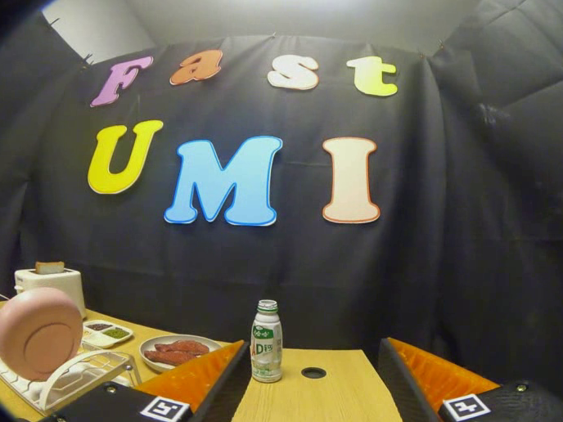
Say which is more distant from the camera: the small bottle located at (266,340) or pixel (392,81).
pixel (392,81)
